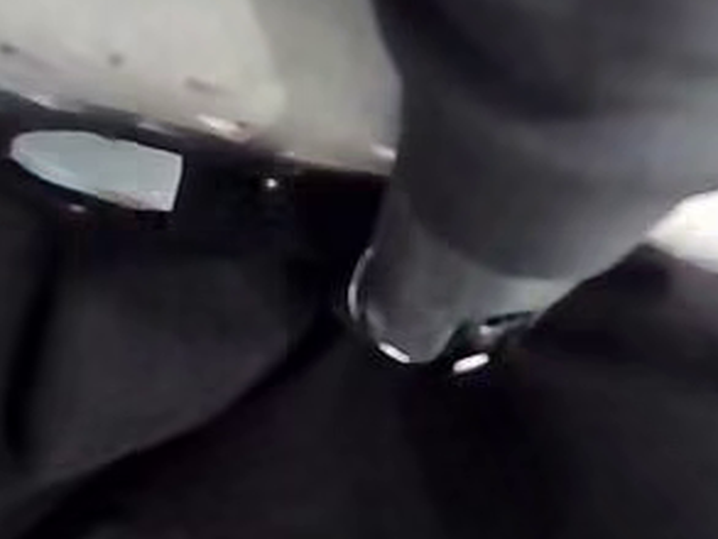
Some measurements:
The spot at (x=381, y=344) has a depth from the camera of 9.3 cm.
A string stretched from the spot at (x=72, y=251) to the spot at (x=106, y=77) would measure 2.1 cm.
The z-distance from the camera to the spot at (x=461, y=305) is 7.9 cm.
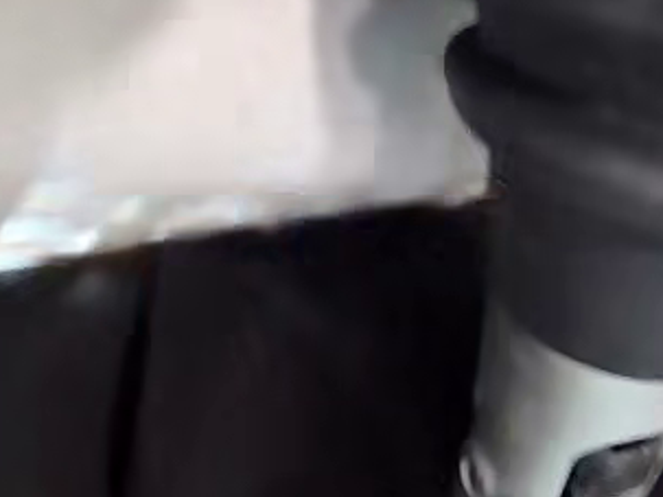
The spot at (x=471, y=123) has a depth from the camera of 6.1 cm.
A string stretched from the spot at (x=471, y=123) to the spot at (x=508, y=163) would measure 0.6 cm.
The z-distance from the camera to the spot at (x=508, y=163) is 5.8 cm.
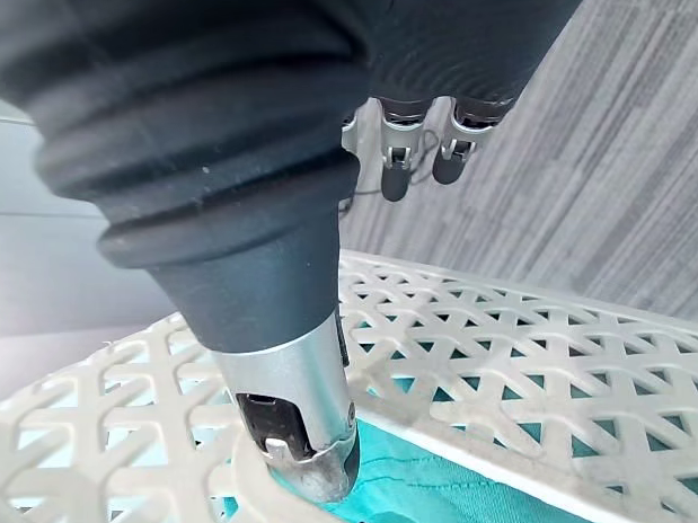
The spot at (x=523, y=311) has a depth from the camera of 17.3 cm.
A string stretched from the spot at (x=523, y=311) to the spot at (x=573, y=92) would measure 78.3 cm.
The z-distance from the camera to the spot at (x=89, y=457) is 10.4 cm.
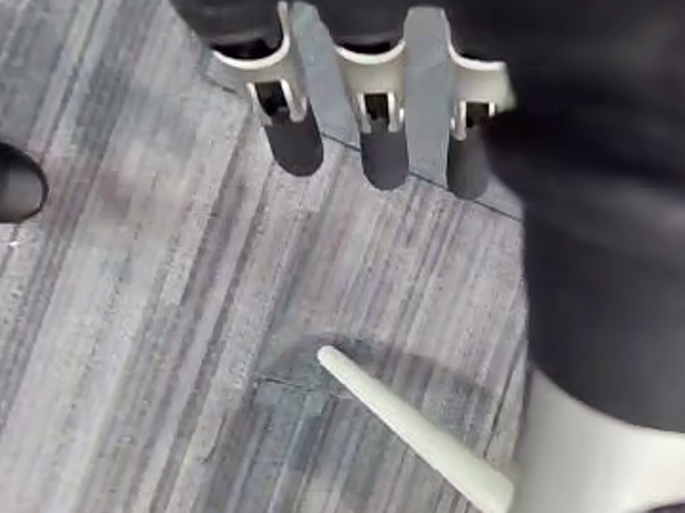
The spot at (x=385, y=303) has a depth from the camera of 65.5 cm.
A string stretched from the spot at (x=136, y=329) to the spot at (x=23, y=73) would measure 23.9 cm.
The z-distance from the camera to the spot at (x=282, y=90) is 14.0 cm.
